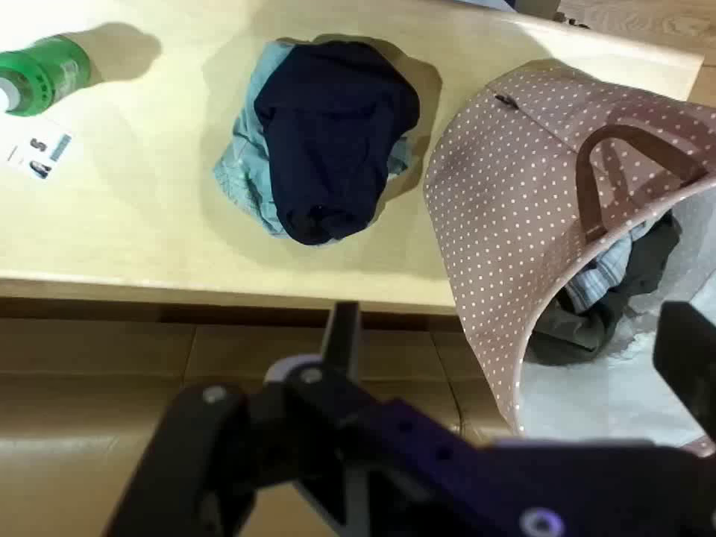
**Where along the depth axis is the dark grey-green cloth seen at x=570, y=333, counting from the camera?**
It's about 27.7 inches away.

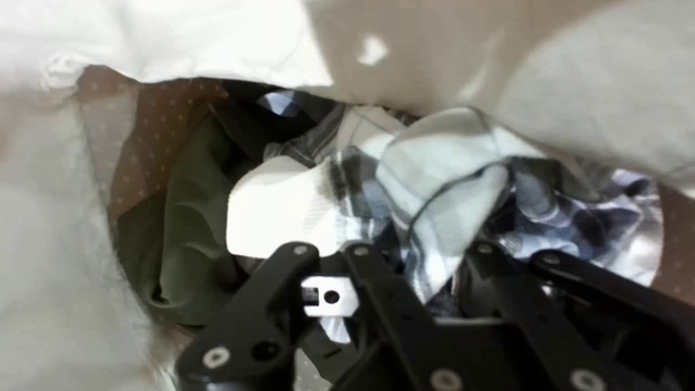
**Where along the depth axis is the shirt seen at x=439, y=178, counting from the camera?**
It's about 5.2 inches away.

